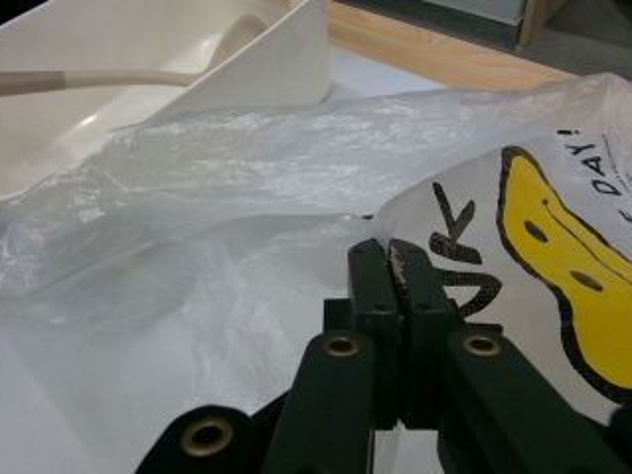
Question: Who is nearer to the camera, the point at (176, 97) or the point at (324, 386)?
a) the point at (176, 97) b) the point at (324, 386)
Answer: b

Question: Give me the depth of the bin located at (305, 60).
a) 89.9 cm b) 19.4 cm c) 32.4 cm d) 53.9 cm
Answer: c

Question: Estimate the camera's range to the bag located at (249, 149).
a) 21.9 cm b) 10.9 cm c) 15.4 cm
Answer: a

